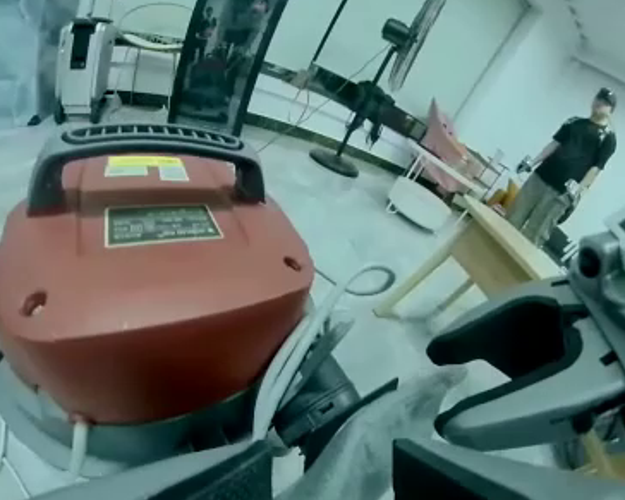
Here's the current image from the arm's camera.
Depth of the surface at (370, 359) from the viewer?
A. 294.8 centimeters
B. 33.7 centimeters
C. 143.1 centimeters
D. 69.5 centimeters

D

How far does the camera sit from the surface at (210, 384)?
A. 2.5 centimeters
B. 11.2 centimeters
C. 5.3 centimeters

B

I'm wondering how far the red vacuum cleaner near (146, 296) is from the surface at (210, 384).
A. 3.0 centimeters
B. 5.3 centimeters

B

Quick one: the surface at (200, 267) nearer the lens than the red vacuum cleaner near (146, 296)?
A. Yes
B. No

B

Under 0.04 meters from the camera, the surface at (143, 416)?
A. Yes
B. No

B

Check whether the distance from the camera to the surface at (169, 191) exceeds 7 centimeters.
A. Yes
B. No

A

